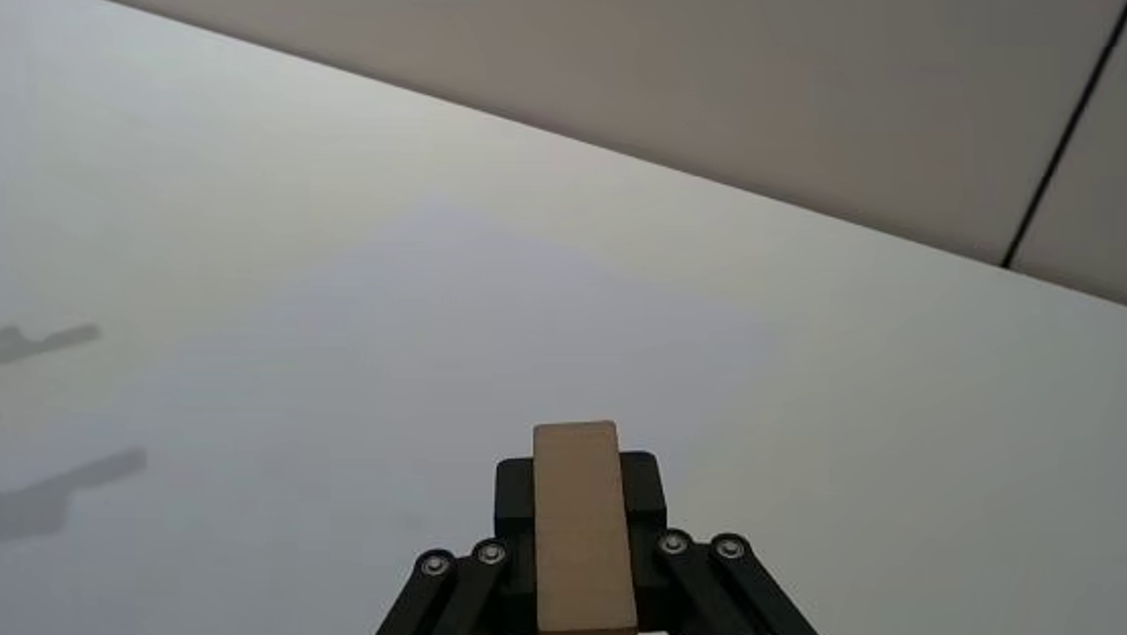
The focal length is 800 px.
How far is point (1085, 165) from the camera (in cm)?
39.6
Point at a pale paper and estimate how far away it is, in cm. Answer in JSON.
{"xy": [459, 337], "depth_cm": 35.9}
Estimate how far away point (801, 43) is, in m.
0.431
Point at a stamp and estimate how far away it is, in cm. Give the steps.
Position in the image: (578, 528)
Opposite edges: (535, 536), (626, 531)
Apparent span = sqrt((626 - 535)^2 + (536 - 531)^2) = 91 px
Real span ≈ 1.7 cm
Distance = focal length * real span / apparent span = 800 * 1.7 / 91 = 14.9 cm
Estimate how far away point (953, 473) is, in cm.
31.6
